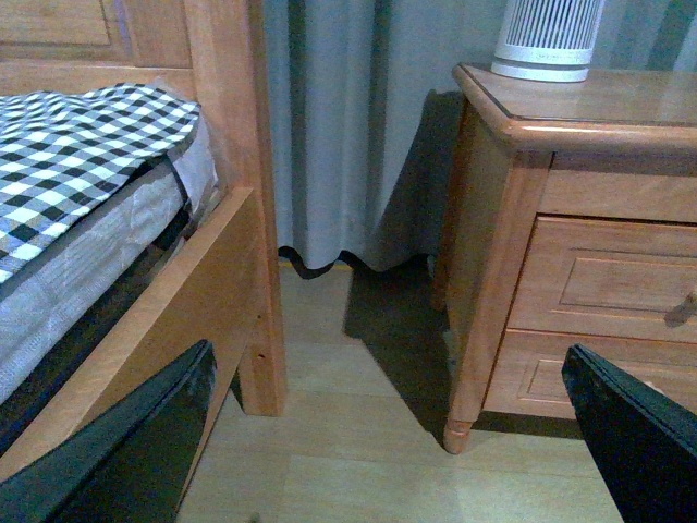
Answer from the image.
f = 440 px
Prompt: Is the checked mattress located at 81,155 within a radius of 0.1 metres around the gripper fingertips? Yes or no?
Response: no

